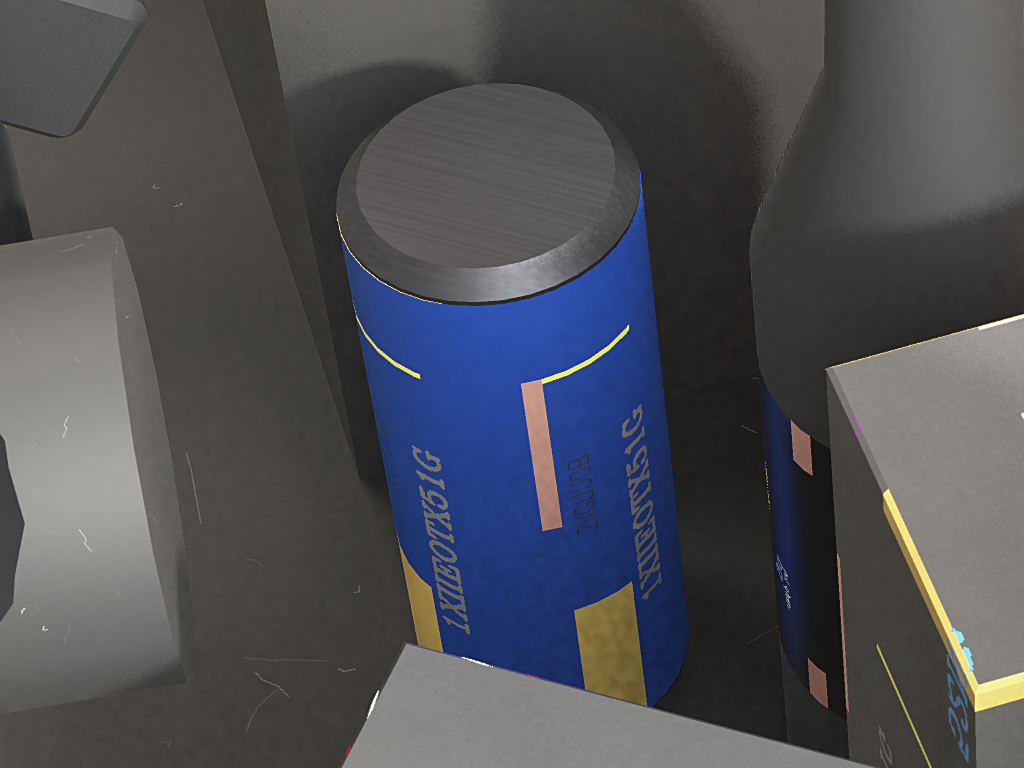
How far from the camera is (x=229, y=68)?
88.1 cm

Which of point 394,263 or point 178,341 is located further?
point 178,341

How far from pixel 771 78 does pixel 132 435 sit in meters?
0.261

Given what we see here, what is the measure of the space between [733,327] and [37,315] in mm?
293

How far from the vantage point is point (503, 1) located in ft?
2.387

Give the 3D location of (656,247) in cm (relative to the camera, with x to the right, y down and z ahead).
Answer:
(2.9, -2.7, 78.5)

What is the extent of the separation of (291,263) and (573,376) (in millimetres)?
177

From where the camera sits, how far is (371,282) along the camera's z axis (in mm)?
672

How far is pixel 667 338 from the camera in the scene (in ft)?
2.642

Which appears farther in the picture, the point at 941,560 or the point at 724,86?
the point at 724,86

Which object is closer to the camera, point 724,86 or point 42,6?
point 42,6

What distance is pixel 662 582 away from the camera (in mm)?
739

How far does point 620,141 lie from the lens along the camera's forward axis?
0.682 metres

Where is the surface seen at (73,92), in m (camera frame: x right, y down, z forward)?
(-0.074, -0.049, 0.664)

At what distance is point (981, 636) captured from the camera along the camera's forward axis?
1.698ft

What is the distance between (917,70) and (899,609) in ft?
0.313

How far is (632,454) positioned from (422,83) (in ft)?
0.278

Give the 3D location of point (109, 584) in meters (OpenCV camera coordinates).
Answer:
(-0.055, 0.027, 0.532)

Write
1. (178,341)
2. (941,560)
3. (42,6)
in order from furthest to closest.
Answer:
(178,341) → (42,6) → (941,560)

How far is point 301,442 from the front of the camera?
820 millimetres

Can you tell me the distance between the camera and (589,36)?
739 mm

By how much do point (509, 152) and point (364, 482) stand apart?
0.483 ft

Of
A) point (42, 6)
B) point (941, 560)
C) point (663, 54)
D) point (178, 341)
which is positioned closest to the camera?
point (941, 560)
